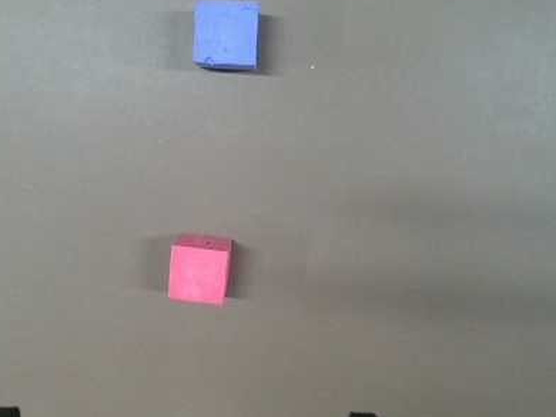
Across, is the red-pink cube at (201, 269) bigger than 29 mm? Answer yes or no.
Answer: yes
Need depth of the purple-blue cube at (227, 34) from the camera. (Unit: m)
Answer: 0.53
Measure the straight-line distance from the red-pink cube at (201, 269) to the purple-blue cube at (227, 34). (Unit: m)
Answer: 0.23
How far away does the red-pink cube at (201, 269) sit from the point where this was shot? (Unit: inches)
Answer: 23
